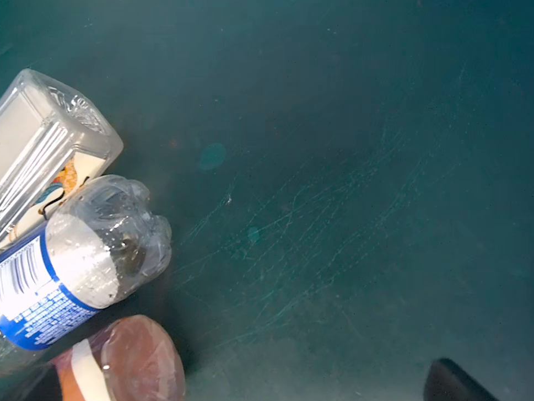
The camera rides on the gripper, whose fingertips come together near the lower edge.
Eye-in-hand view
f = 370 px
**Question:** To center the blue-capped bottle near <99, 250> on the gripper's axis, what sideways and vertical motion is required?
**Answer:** 6.3 centimetres left / 2.6 centimetres down.

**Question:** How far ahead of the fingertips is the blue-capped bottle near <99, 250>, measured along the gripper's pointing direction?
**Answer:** 8.3 centimetres.

